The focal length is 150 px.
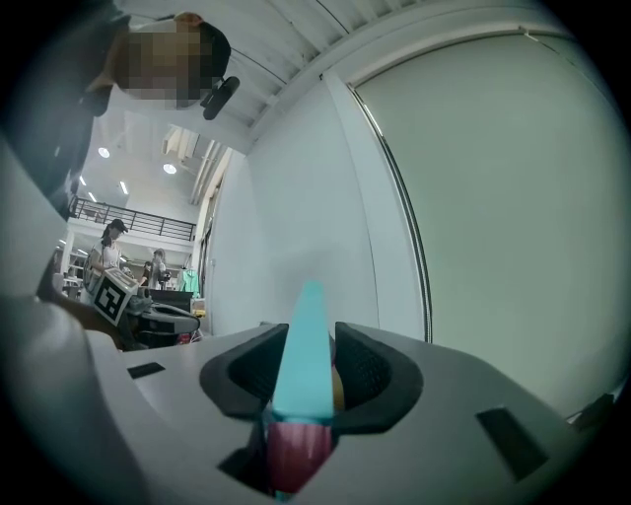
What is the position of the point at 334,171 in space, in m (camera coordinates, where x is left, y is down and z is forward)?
(-0.090, -0.338, 0.591)

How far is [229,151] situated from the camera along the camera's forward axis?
3418mm

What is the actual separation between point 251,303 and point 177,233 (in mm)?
6218

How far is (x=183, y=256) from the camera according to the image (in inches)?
184.65

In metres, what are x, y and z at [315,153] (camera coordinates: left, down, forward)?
(-0.012, -0.504, 0.698)

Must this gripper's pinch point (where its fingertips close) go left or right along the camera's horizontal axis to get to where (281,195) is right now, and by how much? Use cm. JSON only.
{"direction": "left", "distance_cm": 18.4}

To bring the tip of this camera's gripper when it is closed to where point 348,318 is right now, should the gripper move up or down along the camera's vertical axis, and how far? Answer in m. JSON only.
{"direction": "down", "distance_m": 0.162}

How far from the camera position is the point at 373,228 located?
411 mm

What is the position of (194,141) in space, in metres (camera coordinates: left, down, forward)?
(3.757, -3.431, 3.323)

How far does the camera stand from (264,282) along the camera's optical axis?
81.8 cm

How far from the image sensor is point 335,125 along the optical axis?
2.080 feet

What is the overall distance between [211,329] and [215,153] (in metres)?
4.67

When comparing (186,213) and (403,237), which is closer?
(403,237)

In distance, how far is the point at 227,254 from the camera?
138.1 cm

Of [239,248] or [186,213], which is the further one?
[186,213]

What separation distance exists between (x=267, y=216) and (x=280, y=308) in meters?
0.56

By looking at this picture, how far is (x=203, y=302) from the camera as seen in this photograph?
223.2 cm

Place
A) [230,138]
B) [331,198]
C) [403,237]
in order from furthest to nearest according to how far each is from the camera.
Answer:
[230,138] → [331,198] → [403,237]

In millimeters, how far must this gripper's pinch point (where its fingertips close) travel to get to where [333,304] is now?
412

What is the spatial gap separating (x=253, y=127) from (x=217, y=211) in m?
1.39

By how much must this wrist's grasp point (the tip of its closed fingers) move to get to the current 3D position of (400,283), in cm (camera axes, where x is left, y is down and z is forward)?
(-22.5, 3.1, 23.1)

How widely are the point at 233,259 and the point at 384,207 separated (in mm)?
1260

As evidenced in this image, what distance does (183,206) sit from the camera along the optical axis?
4786mm

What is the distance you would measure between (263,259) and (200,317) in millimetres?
1847

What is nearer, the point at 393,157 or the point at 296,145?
the point at 393,157

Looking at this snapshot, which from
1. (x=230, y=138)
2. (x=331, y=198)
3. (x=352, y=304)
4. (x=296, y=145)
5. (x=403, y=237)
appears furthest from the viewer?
(x=230, y=138)

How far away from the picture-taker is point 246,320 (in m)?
0.91
